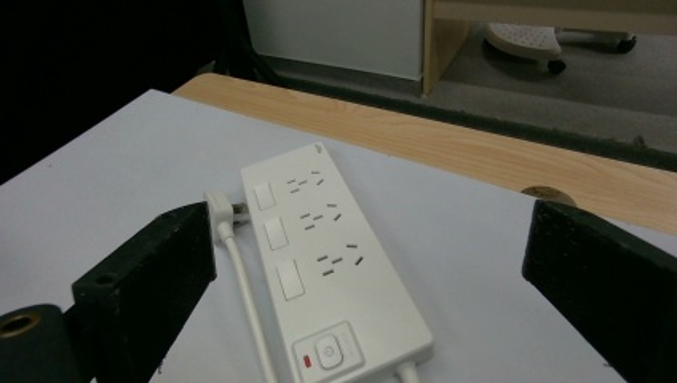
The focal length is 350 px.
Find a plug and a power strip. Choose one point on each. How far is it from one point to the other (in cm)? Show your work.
Plug: pixel (219, 206), depth ≈ 28.8 cm
Power strip: pixel (320, 256), depth ≈ 25.3 cm
Difference across the image ≈ 9.2 cm
Depth difference = 28.8 - 25.3 = 3.5 cm
Straight-line distance = √(difference across the image² + depth difference²) = √(9.2² + 3.5²) = 9.8 cm
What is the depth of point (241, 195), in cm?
34.4
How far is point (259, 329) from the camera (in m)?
0.233
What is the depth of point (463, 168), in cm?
35.6
